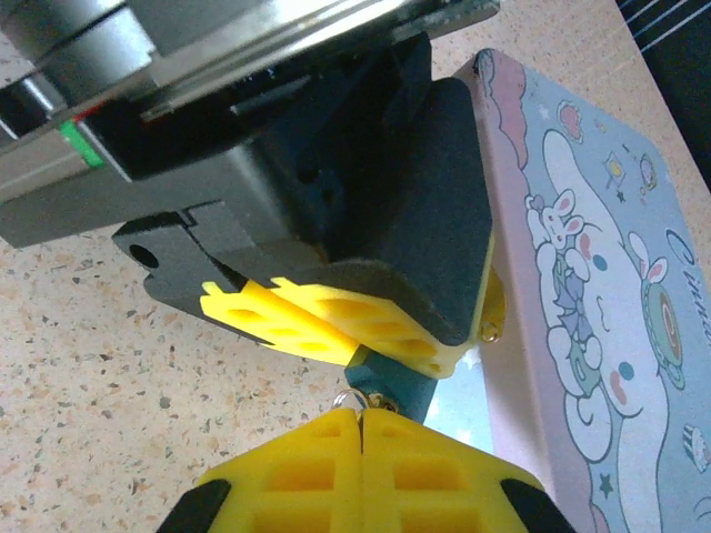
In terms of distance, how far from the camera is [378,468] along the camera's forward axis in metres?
0.067

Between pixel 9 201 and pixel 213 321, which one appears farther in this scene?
pixel 213 321

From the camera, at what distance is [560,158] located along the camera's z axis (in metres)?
0.154

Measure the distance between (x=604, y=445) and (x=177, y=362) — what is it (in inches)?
5.22

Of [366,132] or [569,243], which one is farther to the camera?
[569,243]

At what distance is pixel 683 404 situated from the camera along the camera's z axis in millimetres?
147

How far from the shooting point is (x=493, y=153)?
13.4 cm

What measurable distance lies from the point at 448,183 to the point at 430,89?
2.4 centimetres

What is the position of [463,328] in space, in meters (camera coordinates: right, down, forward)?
(0.020, 0.010, 0.080)

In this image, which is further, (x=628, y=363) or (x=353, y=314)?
(x=628, y=363)

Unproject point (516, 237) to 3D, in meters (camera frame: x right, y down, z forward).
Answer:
(0.047, -0.010, 0.127)

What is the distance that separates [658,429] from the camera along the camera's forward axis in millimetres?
136

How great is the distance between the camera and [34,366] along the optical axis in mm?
125

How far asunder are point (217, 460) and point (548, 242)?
0.415 ft

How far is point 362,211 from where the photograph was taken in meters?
0.063

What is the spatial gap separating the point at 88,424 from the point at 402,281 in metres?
0.117

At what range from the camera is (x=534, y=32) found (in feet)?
1.127
